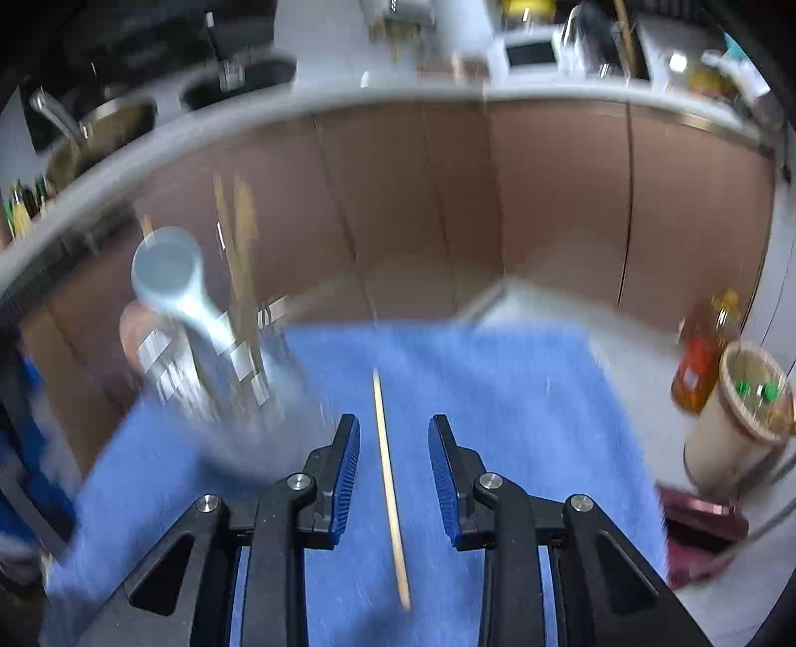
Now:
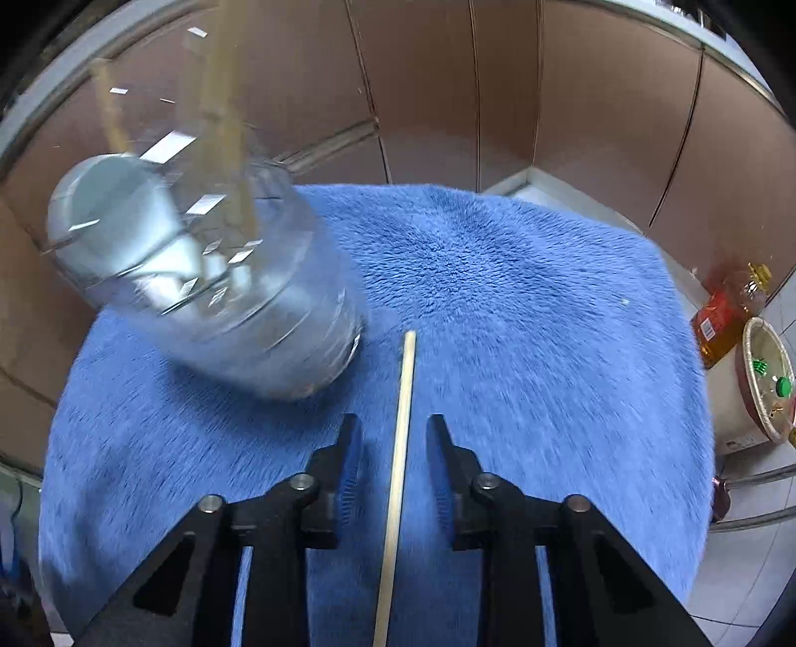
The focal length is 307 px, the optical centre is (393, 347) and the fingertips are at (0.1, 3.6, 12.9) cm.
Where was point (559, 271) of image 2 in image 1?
[492, 379]
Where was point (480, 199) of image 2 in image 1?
[430, 333]
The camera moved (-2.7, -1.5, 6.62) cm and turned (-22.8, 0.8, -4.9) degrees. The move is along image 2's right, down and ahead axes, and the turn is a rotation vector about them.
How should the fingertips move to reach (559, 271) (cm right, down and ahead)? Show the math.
In image 1: (492, 379)
Lens distortion: too large to triangulate
Estimated depth ≈ 17.3 cm
Right of the camera ≈ 10.8 cm
Down from the camera ≈ -4.9 cm
From the fingertips = (right, down, depth) − fingertips = (10.8, -4.9, 17.3) − (0.1, 3.6, 12.9) = (10.7, -8.5, 4.4) cm
Between the fingers? no
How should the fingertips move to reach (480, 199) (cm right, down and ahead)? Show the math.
In image 1: (430, 333)
Lens distortion: too large to triangulate
Estimated depth ≈ 21.1 cm
Right of the camera ≈ 6.7 cm
Down from the camera ≈ -11.4 cm
From the fingertips = (right, down, depth) − fingertips = (6.7, -11.4, 21.1) − (0.1, 3.6, 12.9) = (6.6, -15.0, 8.2) cm
Between the fingers? no
